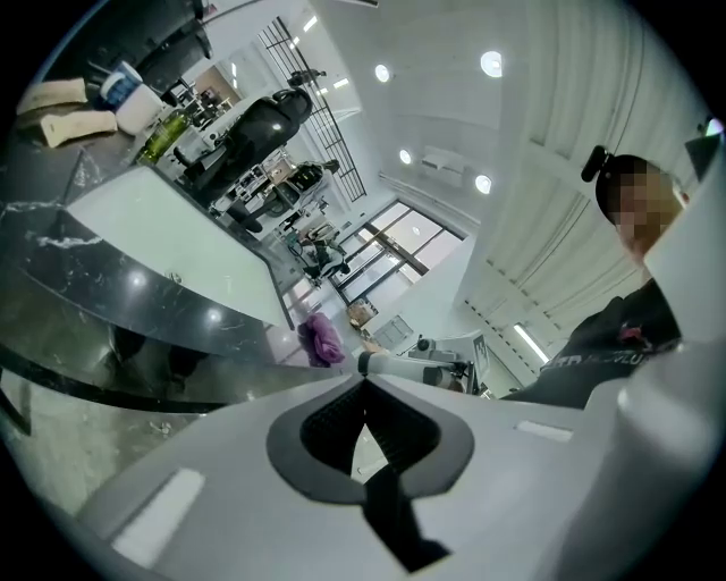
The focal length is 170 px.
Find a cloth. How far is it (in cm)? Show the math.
Location: (329, 345)
Opposite edges: (316, 313), (334, 363)
Size in the image = √((334 − 316)² + (363 − 313)²) = 53 px
Real size ≈ 13.9 cm
Distance = focal length × real size / size in the image = 170 × 13.9 / 53 = 44.6 cm
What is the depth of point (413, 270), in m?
5.154
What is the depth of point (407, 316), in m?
4.269
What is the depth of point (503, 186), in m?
1.224
